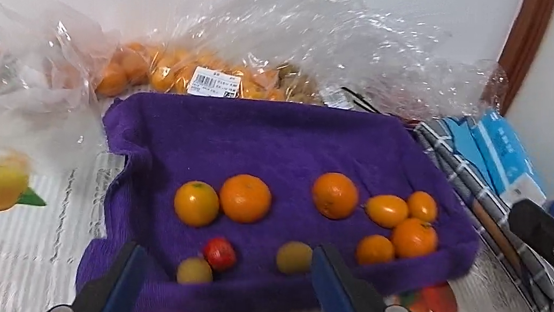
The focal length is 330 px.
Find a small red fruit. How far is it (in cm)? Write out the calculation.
Pixel: (219, 252)
Edges: (211, 239), (228, 268)
Size in pixels = √((228 - 211)² + (268 - 239)²) = 34 px
Real size ≈ 2.4 cm
Depth = focal length · real size / size in pixels = 330 · 2.4 / 34 = 23.3 cm
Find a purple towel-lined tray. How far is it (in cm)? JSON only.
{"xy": [271, 135], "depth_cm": 36.1}
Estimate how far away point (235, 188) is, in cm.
25.7
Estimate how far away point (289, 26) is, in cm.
41.9
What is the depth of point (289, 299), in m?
0.20
